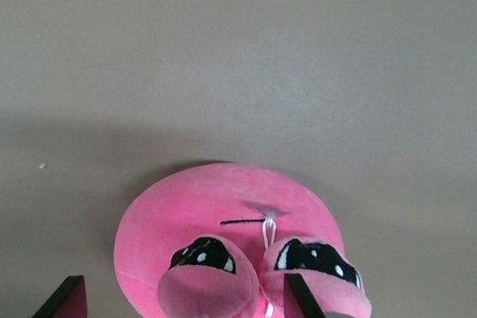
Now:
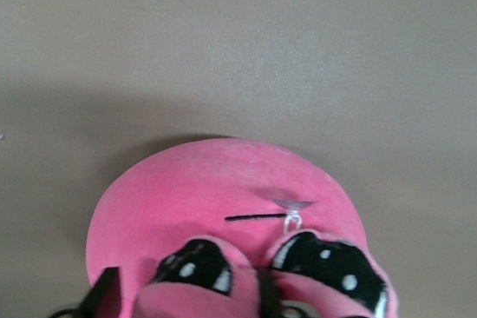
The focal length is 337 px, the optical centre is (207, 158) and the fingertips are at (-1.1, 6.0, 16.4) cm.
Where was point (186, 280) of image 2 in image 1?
[202, 263]
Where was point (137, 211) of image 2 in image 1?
[154, 218]
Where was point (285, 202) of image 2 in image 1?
[266, 210]
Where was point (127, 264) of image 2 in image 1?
[146, 258]
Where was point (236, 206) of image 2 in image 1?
[229, 213]
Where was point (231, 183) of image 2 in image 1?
[226, 197]
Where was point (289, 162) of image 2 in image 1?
[274, 180]
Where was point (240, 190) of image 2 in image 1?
[233, 202]
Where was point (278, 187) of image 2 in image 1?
[264, 199]
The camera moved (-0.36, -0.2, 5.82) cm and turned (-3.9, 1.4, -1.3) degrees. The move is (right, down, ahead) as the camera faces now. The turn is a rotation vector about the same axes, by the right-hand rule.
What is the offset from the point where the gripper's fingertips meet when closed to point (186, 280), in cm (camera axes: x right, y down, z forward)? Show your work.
Match in image 1: (202, 263)
Lens distortion: small
Corrected for the turn = (202, 263) rotated by (3.9, -1.4, 1.3) degrees = (192, 238)
Disparity in y = 238 − 280 = -42 px
Pixels from centre = 238 − 158 = 80 px
Depth = (focal length × move down − pixels from centre × move ahead) / disparity = (337 × (-0.2) − 80 × 5.82) / (-42) = (-67.4 − 465.6) / (-42) = -533 / (-42) = 12.7 cm
Right of the camera = (x − centre x) × depth / focal length = (186 − 207) × 12.7 / 337 = -0.8 cm
Down from the camera = (y − centre y) × depth / focal length = (280 − 158) × 12.7 / 337 = 4.6 cm
Offset = (right, down, depth) − fingertips = (-0.8, 4.6, 12.7) − (-1.1, 6.0, 16.4) = (0.3, -1.4, -3.7) cm
Is that point where the fingertips would close? maybe
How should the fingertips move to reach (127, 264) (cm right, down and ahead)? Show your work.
Match in image 1: (146, 258)
Lens distortion: small
Corrected for the turn = (146, 258) rotated by (3.9, -1.4, 1.3) degrees = (137, 232)
Disparity in y = 232 − 264 = -32 px
Pixels from centre = 232 − 158 = 74 px
Depth = (focal length × move down − pixels from centre × move ahead) / disparity = (337 × (-0.2) − 74 × 5.82) / (-32) = (-67.4 − 430.68) / (-32) = -498.08 / (-32) = 15.6 cm
Right of the camera = (x − centre x) × depth / focal length = (127 − 207) × 15.6 / 337 = -3.7 cm
Down from the camera = (y − centre y) × depth / focal length = (264 − 158) × 15.6 / 337 = 4.9 cm
Offset = (right, down, depth) − fingertips = (-3.7, 4.9, 15.6) − (-1.1, 6.0, 16.4) = (-2.6, -1.1, -0.8) cm
Is that point where the fingertips would close? maybe
